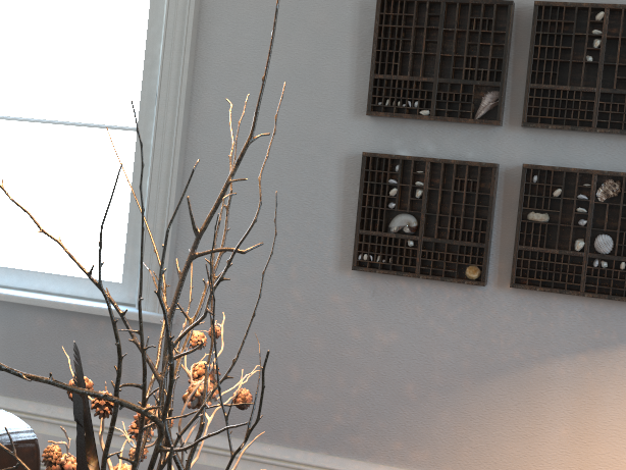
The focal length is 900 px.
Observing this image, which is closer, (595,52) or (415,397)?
(595,52)

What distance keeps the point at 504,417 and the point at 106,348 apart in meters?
1.53

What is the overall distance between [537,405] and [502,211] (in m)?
0.66

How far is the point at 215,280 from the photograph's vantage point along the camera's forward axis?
109 cm

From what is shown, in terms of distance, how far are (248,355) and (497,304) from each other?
3.05ft

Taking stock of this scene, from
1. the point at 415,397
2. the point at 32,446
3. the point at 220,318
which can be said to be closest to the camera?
the point at 32,446

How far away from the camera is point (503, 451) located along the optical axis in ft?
10.0

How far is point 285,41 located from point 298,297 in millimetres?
930

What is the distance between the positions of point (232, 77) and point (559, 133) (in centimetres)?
120

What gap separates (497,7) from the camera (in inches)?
118

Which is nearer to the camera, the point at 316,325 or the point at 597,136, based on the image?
the point at 597,136

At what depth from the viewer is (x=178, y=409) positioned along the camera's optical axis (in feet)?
11.2

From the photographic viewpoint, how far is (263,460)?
3287 millimetres

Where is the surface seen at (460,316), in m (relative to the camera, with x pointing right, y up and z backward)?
(0.51, -0.28, -3.10)

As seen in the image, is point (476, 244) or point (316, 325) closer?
point (476, 244)

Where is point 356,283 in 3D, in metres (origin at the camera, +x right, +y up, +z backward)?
(0.15, -0.17, -3.21)

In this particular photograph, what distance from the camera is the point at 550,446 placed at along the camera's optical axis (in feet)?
9.85

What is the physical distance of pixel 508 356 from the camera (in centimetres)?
305

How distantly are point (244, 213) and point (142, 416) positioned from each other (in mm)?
2337

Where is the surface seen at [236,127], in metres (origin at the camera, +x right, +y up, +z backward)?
(-0.28, 0.40, -3.35)

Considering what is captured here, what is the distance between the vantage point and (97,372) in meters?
3.52

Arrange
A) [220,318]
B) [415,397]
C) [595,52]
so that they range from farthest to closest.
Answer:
[220,318], [415,397], [595,52]

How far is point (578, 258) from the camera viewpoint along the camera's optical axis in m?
2.96
